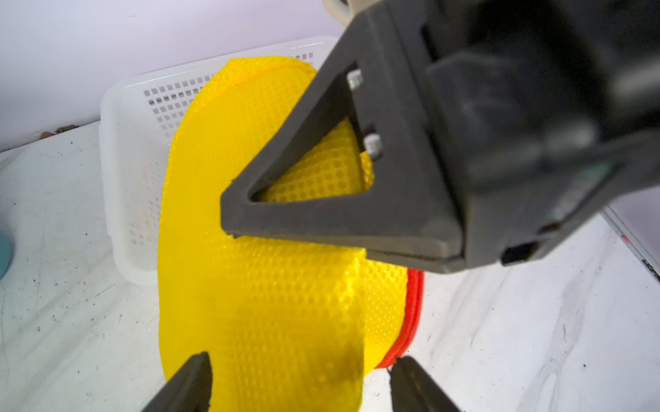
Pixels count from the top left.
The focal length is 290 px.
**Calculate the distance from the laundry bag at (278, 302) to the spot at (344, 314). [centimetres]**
2.5

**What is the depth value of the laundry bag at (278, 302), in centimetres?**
10.5

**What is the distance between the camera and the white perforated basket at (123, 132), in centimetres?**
35.6

